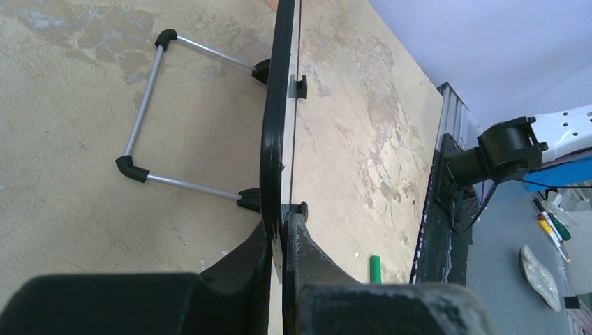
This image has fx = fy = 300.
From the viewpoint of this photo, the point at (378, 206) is 41cm away.
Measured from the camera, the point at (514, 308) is 54cm away.
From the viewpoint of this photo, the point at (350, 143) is 42cm away.
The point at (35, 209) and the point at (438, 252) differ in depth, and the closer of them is the point at (35, 209).
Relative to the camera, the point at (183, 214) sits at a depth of 25cm.
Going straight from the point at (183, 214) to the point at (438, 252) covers 38cm.
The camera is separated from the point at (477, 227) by 57cm.
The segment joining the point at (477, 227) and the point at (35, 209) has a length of 64cm.
